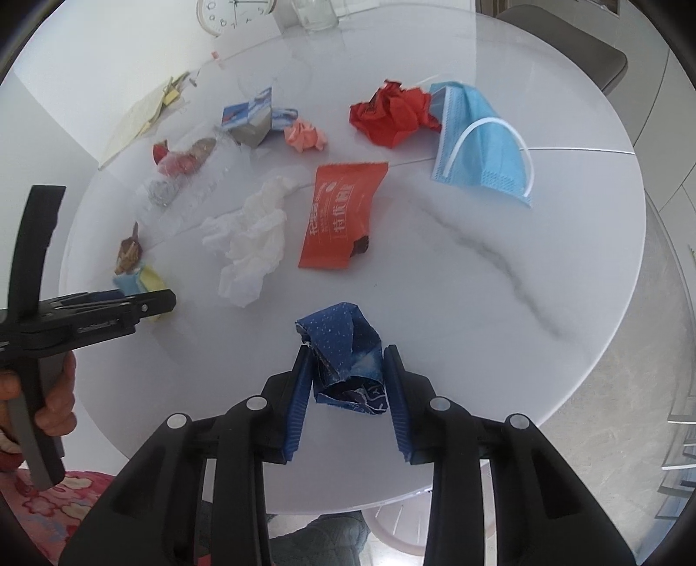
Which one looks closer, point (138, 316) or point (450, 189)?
point (138, 316)

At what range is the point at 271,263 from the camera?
0.565ft

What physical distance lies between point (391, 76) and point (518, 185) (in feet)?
0.739

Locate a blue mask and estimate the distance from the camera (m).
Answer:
[483, 144], 0.150 m

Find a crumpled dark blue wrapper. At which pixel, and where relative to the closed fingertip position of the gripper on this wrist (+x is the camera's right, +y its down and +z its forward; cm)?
(344, 335), offset (-0.2, -1.7, -2.4)

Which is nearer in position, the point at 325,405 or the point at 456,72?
the point at 325,405

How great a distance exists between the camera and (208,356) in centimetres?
17.8

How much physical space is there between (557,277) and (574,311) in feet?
0.083

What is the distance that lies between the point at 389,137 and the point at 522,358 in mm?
193

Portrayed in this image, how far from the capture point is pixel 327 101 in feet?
0.845

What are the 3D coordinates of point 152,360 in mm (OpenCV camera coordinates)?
(-175, 67, 190)

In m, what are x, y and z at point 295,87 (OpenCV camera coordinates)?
(-0.072, -0.277, 0.293)

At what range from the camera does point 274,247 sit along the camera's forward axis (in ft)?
0.559

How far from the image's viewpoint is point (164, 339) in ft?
0.637

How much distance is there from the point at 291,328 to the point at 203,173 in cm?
22.8

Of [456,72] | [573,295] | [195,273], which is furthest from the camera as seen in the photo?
[456,72]

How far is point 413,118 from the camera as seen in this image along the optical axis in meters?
0.173

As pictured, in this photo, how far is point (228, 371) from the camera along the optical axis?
0.170 metres

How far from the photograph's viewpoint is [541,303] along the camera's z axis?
0.136m
